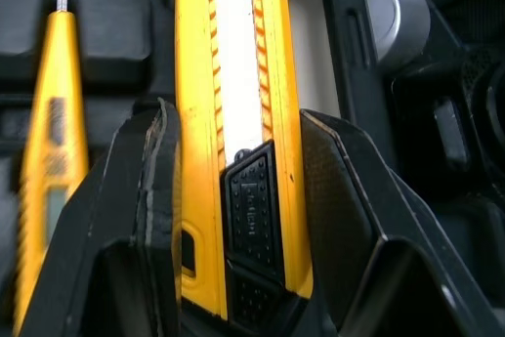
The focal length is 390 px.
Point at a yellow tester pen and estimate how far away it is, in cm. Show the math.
Location: (55, 152)
Edges: (25, 153), (86, 162)
Span in the image = sqrt((86 - 25)^2 + (162 - 153)^2) = 62 px
True span: about 1.6 cm
Depth = focal length * true span / span in the image = 390 * 1.6 / 62 = 10.1 cm
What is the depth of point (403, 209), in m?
0.062
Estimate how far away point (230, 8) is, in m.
0.101
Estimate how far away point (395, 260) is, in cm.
5.9
